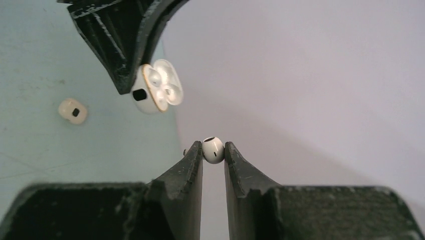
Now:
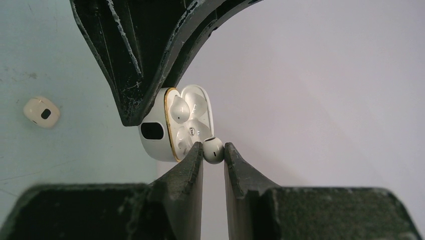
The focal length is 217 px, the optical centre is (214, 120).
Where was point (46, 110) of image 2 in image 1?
[76, 109]
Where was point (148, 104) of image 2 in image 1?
[132, 78]
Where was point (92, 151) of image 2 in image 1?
[119, 143]
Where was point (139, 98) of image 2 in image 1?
[126, 74]
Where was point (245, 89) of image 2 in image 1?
[256, 71]
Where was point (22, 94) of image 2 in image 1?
[55, 98]
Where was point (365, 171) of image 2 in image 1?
[388, 138]
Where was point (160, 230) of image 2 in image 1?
on the gripper
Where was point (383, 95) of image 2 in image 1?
[402, 56]
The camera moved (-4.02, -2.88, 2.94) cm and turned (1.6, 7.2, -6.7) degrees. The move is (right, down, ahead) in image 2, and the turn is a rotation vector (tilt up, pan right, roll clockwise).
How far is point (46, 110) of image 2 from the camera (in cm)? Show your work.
Same point in image 1: (76, 109)
Lens distortion: small
Corrected for the turn = (76, 109) rotated by (-1.6, -7.2, 6.7) degrees = (37, 95)
Parallax in y = 95 − 110 = -15 px
Pixels from centre = 95 − 120 = -25 px
Depth = (focal length × move down − pixels from centre × move ahead) / parallax = (217 × (-2.88) − (-25) × 2.94) / (-15) = (-624.96 − (-73.5)) / (-15) = -551.46 / (-15) = 36.8 cm
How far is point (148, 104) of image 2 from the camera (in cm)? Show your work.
Same point in image 1: (132, 78)
Lens distortion: small
Corrected for the turn = (132, 78) rotated by (-1.6, -7.2, 6.7) degrees = (105, 71)
Parallax in x = 105 − 148 = -43 px
Pixels from centre = 105 − 214 = -109 px
Depth = (focal length × move right − pixels from centre × move ahead) / parallax = (217 × (-4.02) − (-109) × 2.94) / (-43) = (-872.34 − (-320.46)) / (-43) = -551.88 / (-43) = 12.8 cm
